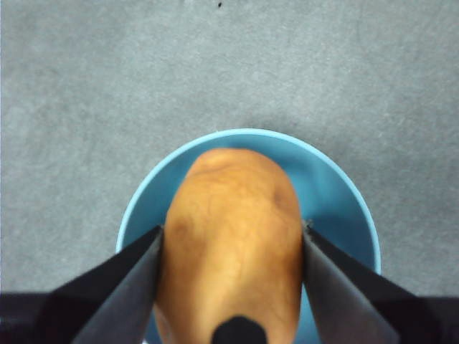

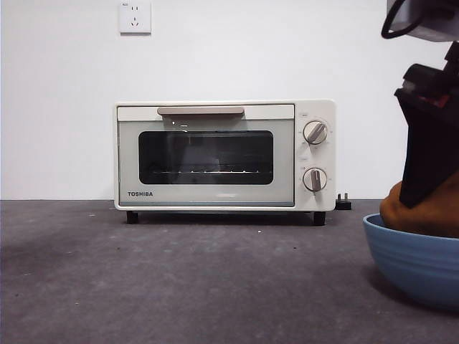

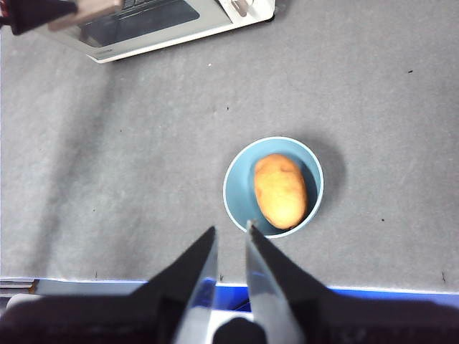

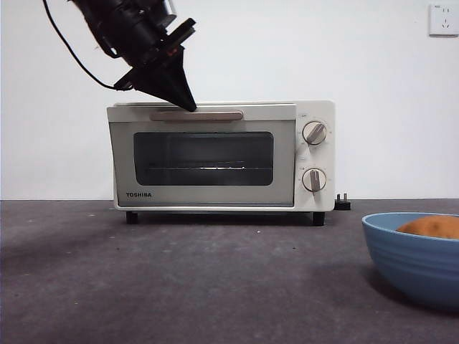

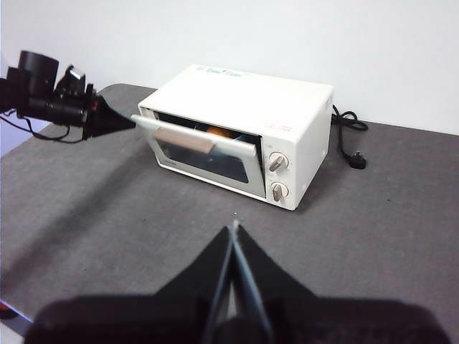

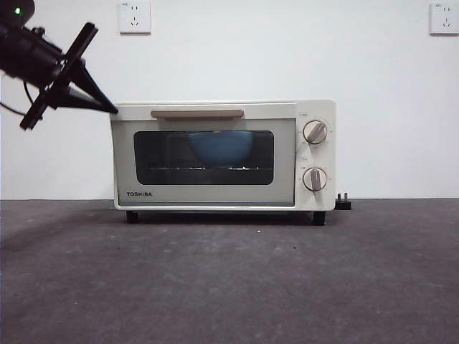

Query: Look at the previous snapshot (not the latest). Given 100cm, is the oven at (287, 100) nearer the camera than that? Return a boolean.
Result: True
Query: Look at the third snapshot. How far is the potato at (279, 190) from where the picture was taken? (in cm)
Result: 35.5cm or so.
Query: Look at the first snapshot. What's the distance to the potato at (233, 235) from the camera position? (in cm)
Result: Estimated at 9.6cm.
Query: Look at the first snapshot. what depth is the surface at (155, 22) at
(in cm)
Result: Roughly 23.5cm from the viewpoint.
